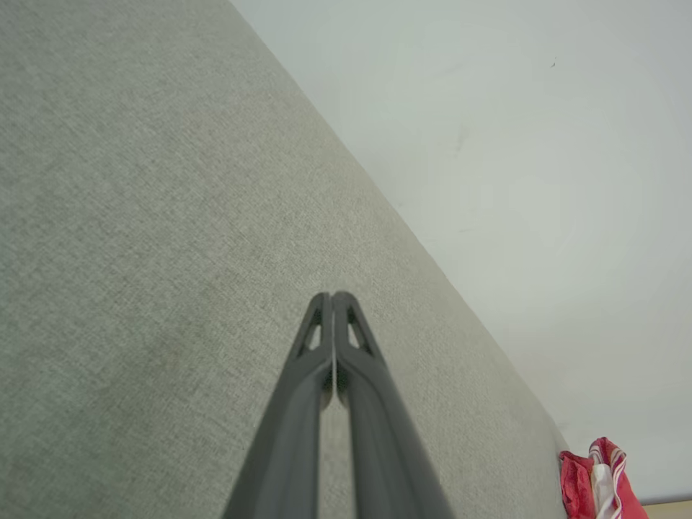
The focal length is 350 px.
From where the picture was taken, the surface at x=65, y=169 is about 12.7 centimeters away.
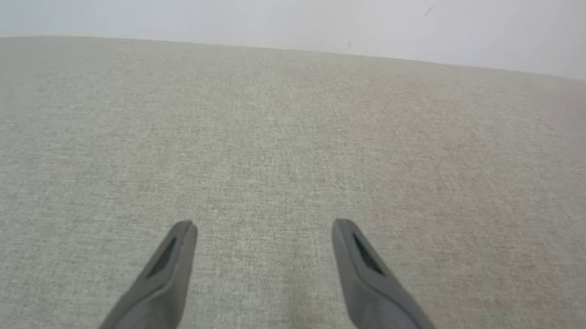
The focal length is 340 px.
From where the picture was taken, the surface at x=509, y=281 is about 16.1 centimeters away.
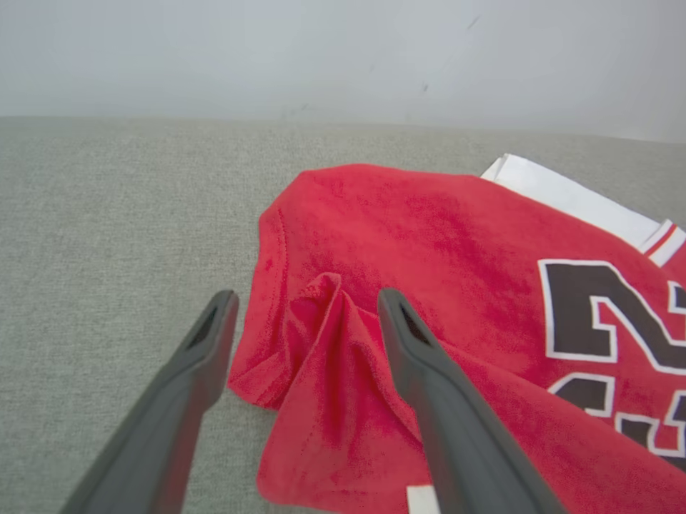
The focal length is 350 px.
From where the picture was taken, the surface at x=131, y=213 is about 20.3 centimeters away.
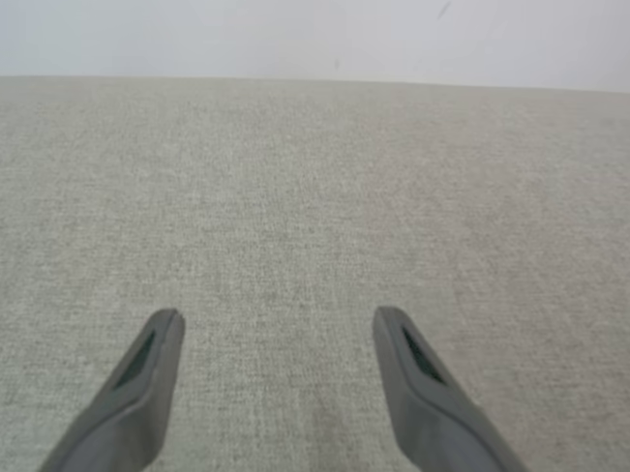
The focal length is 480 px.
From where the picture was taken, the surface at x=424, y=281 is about 17.7 centimeters away.
